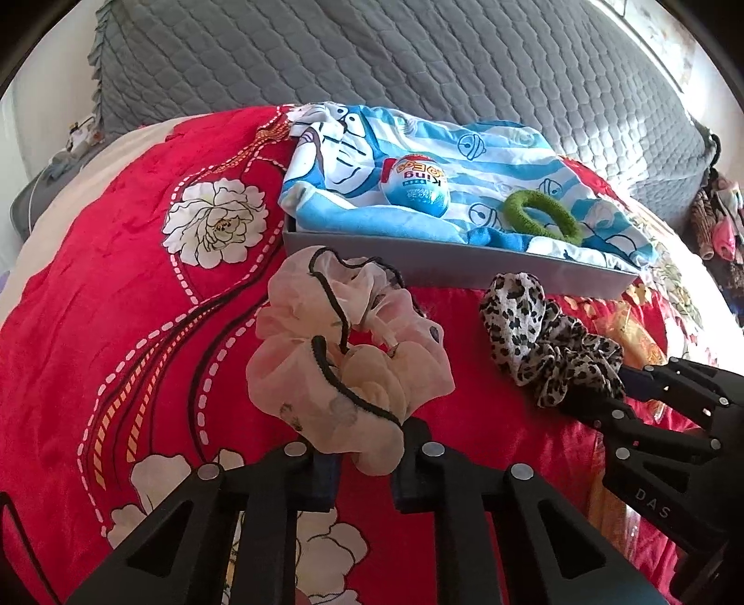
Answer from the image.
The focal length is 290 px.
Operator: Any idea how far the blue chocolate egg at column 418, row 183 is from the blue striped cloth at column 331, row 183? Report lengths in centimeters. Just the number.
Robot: 8.2
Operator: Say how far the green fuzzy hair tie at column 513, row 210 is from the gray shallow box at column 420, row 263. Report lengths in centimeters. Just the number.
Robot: 12.8
